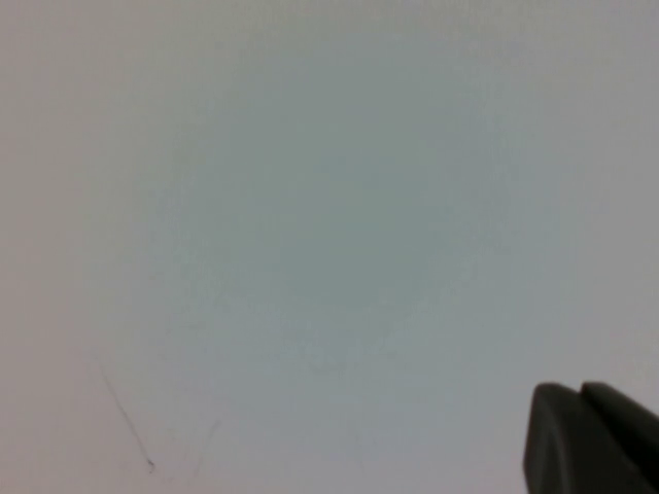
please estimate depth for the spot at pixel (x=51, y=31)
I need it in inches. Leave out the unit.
12.9
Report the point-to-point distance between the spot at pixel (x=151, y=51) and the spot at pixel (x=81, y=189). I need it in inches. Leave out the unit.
3.2
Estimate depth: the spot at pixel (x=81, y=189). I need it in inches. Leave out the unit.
13.0
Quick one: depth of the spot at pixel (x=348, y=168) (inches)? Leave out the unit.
12.8
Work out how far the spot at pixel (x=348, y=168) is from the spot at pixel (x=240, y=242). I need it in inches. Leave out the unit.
2.7
